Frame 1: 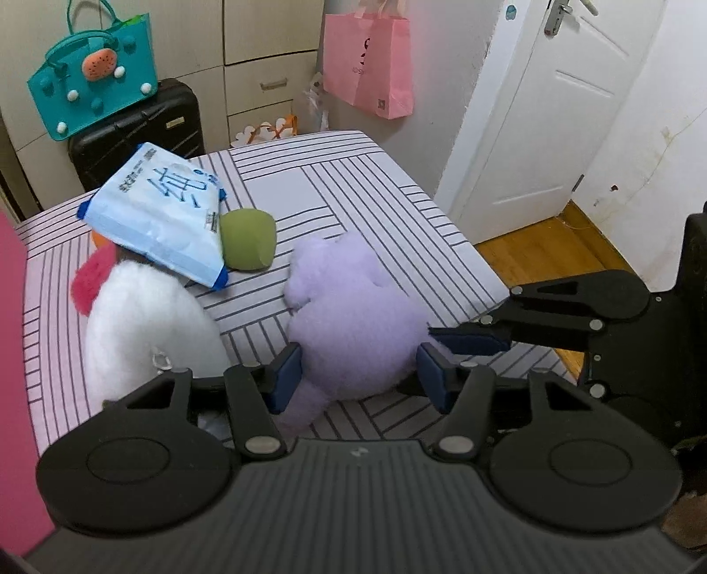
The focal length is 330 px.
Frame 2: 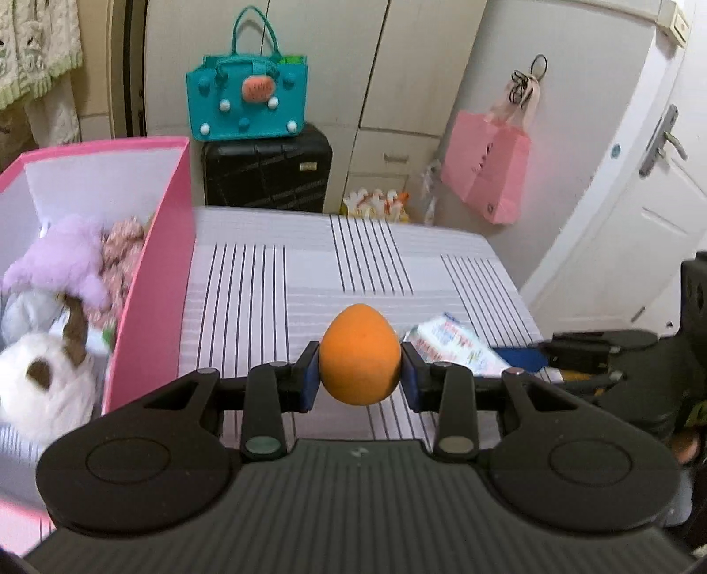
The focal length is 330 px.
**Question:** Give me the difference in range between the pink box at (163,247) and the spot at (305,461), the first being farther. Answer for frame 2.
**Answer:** around 13 cm

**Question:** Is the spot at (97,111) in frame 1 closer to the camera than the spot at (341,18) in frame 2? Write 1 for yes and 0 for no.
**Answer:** 1

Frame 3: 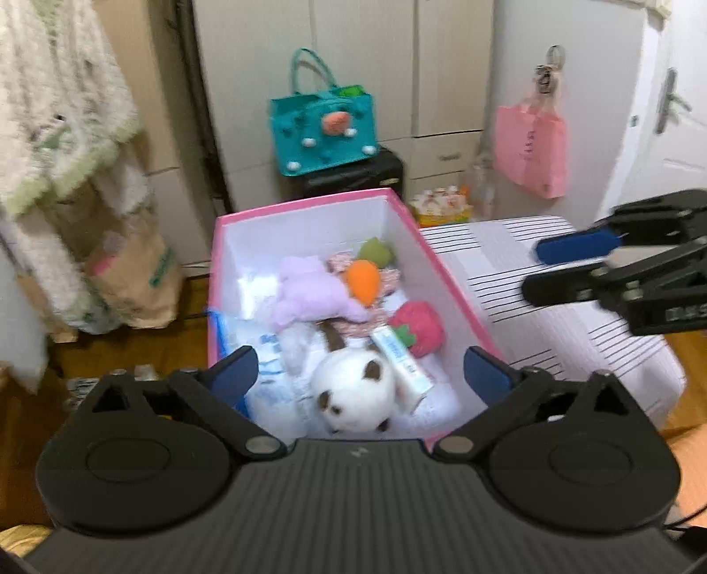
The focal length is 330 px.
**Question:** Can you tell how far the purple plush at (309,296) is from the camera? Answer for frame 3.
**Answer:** around 32 cm

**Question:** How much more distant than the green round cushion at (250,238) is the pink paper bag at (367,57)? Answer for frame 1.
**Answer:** around 51 cm

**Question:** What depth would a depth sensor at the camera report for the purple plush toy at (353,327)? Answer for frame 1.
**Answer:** around 16 cm

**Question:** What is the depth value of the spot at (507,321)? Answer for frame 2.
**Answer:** around 33 cm

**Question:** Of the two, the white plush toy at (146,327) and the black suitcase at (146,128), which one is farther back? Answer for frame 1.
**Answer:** the black suitcase

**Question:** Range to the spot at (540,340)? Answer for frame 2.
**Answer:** around 32 cm

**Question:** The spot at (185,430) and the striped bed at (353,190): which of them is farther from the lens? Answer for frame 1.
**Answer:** the striped bed at (353,190)

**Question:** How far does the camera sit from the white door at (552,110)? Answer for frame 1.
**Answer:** around 74 cm

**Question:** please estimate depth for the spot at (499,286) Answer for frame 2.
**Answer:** around 37 cm

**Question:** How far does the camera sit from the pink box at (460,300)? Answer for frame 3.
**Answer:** around 26 cm

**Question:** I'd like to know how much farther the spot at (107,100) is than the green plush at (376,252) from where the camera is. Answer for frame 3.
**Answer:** around 23 cm

